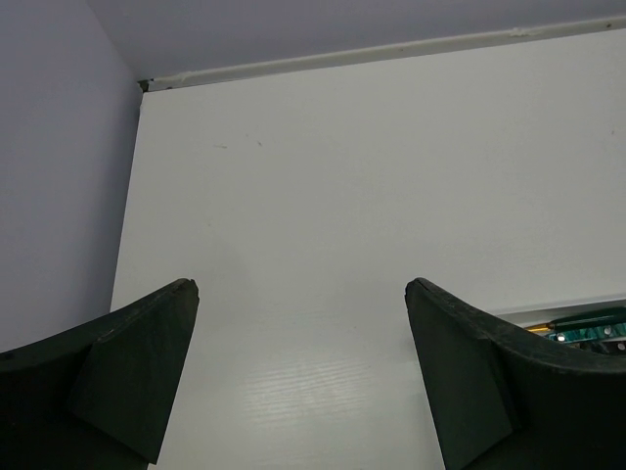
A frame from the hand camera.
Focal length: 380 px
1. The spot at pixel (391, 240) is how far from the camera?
Approx. 44.7 cm
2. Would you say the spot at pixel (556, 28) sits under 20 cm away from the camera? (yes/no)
No
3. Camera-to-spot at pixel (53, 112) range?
Approx. 42.1 cm
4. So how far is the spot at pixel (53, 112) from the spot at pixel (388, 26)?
Approx. 47.7 cm
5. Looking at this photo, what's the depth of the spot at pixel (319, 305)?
Approx. 41.9 cm
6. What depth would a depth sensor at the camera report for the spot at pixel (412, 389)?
Approx. 37.2 cm
